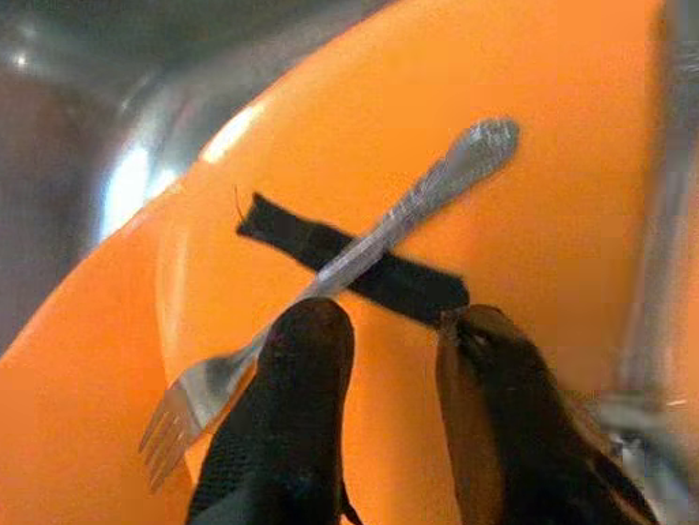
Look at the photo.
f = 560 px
Input: What depth would a depth sensor at the camera report for pixel (394,202)?
A: 179 mm
B: 1120 mm
C: 608 mm
D: 330 mm
Output: A: 179 mm
Input: What depth would a depth sensor at the camera report for pixel (76,457)?
A: 91 mm
B: 186 mm
Output: B: 186 mm
Input: What depth would a depth sensor at the camera report for pixel (38,377)?
A: 56 mm
B: 192 mm
C: 127 mm
D: 84 mm
Output: B: 192 mm
Input: What depth would a depth sensor at the camera report for pixel (11,386)?
A: 111 mm
B: 188 mm
Output: B: 188 mm
Input: What depth would a depth sensor at the camera report for pixel (352,355)?
A: 94 mm
B: 163 mm
Output: A: 94 mm
Input: What depth would a depth sensor at the camera report for pixel (361,216)?
A: 186 mm
B: 393 mm
Output: A: 186 mm
